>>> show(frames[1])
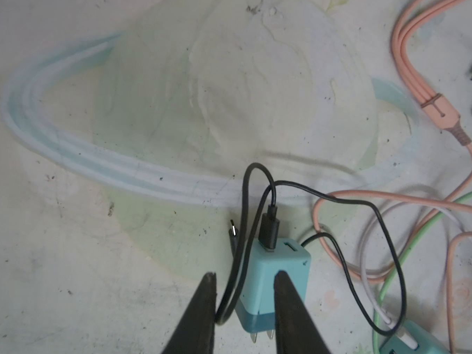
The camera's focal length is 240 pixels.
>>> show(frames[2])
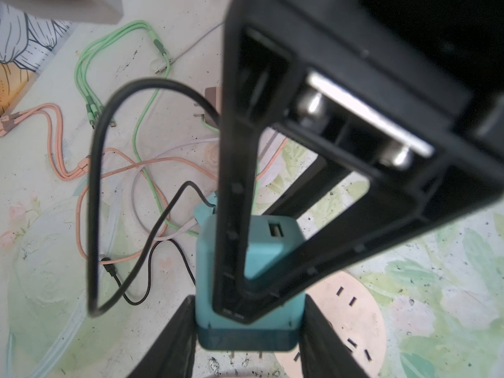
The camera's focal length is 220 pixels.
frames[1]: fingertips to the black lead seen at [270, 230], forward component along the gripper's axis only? Counting only the direction the gripper points, the black lead seen at [270, 230] is ahead of the jaw tips by 1.9 inches.
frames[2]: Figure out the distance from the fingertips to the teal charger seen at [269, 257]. From the fingertips, the distance to the teal charger seen at [269, 257] comes to 1.3 inches.
